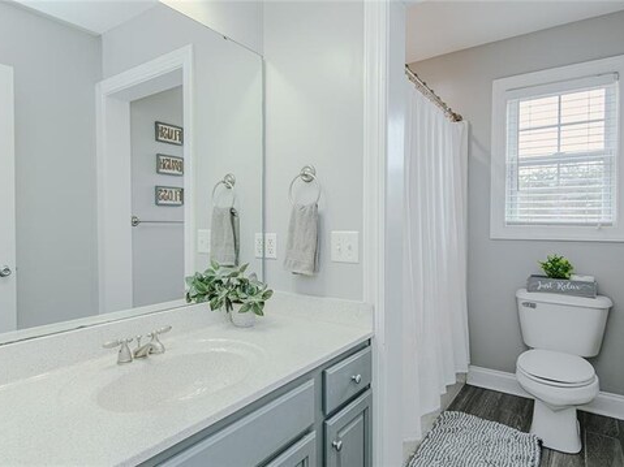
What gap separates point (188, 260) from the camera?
1.44 meters

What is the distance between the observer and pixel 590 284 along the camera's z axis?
2351mm

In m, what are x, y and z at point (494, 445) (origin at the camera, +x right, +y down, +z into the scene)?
(0.97, 1.13, 2.07)

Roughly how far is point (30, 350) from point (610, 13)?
11.0 feet

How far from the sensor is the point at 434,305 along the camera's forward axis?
7.30ft

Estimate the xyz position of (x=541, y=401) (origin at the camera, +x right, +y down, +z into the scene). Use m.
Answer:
(1.24, 0.91, 2.11)

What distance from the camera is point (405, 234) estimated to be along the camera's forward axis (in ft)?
6.18

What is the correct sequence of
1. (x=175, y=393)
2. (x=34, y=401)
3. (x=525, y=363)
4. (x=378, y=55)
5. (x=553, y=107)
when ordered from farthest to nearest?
1. (x=553, y=107)
2. (x=525, y=363)
3. (x=378, y=55)
4. (x=175, y=393)
5. (x=34, y=401)

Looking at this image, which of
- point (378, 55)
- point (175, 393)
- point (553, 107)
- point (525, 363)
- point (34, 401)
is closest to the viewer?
point (34, 401)

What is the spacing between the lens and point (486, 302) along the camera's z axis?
9.21ft

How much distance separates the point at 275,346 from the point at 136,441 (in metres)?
0.57

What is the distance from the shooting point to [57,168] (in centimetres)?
106

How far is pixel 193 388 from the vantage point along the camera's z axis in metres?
1.13

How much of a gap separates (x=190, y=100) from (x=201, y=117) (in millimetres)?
74

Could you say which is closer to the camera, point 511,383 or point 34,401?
point 34,401

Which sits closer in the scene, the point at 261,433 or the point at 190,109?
the point at 261,433

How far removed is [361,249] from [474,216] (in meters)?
1.72

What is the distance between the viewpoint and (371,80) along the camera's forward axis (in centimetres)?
139

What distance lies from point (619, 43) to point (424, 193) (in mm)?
1577

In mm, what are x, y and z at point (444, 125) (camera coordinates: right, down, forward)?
(837, -685, 2440)

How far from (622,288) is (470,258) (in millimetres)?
865

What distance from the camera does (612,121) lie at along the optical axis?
2429mm
